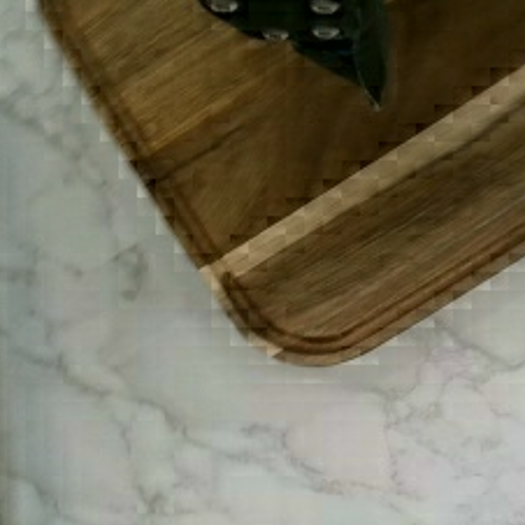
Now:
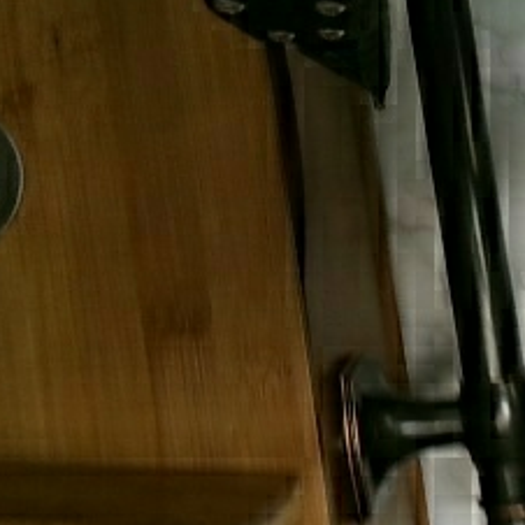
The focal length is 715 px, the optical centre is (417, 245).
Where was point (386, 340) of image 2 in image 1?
out of view
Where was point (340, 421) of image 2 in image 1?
out of view
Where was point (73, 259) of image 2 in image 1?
out of view
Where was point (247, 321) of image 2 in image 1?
out of view
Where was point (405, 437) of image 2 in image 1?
out of view
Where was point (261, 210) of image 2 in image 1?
out of view
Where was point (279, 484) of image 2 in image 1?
out of view
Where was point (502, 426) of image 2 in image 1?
out of view
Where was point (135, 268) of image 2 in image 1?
out of view
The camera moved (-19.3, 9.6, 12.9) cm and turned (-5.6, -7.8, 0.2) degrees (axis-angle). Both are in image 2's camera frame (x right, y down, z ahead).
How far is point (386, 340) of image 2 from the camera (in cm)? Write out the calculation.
Same point in image 1: out of view, so can't triangulate
Depth by eye: about 30.0 cm
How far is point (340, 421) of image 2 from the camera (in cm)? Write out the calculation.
Same point in image 1: out of view, so can't triangulate
Depth by eye: about 22.5 cm
